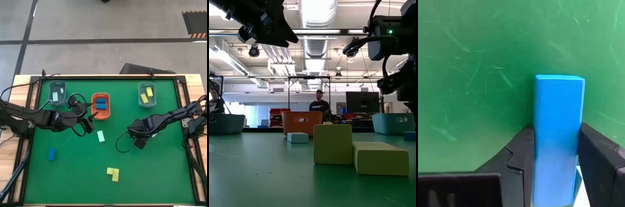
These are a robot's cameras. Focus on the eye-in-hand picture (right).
Is the gap between the camera and the blue block at (558,138) smaller than 20 centimetres? True or false? Answer: True
Is the gap between the camera and the spot at (442,81) smaller than 20 centimetres? True or false? Answer: True
Is the gap between the camera and the spot at (495,135) smaller than 22 centimetres? True or false? Answer: True
Is the gap between the camera and the spot at (576,81) smaller than 10 centimetres? True or false? Answer: True
Is the gap between the camera and the spot at (579,39) smaller than 20 centimetres? True or false? Answer: True
Is the gap between the camera and the spot at (516,153) smaller than 10 centimetres? True or false? Answer: True
Does the gap between the lens and the spot at (557,40) exceed 20 centimetres? True or false? Answer: False
